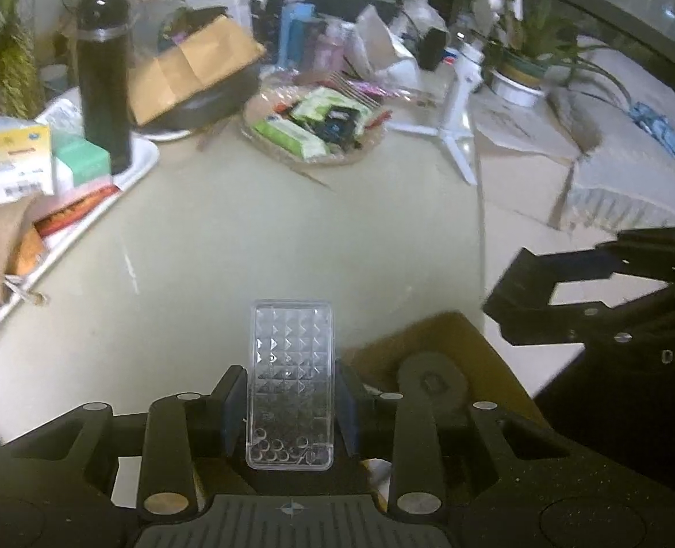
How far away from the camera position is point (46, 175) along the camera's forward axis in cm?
34.7

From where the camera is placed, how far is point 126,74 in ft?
1.421

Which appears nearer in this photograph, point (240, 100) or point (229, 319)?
point (229, 319)

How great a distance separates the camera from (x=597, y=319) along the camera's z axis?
15.8cm

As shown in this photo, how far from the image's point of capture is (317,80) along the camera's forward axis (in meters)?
0.724

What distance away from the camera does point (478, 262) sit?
52.4 cm

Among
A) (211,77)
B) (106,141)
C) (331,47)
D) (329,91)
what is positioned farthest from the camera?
(331,47)

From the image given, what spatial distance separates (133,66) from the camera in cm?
57.8

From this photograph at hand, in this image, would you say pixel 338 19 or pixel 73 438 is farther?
pixel 338 19

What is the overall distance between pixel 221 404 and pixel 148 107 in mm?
528

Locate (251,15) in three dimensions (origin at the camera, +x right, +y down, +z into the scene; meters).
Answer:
(-0.159, -0.522, 0.732)

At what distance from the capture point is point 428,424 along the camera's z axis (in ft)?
0.292

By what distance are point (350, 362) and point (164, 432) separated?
0.727 ft

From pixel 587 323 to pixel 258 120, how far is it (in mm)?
578

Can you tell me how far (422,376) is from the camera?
32.6 cm

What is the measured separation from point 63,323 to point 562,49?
197.0 cm

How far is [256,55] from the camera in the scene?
20.50 inches

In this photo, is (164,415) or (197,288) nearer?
(164,415)

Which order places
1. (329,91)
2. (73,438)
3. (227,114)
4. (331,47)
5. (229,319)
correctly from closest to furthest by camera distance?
(73,438) < (229,319) < (227,114) < (329,91) < (331,47)

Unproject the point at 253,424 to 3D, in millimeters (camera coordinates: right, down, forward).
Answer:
(-27, 50, 133)

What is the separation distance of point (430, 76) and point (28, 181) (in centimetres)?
101.5

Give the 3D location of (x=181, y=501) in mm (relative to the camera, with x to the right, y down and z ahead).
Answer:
(-24, 37, 59)

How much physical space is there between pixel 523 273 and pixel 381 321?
220mm
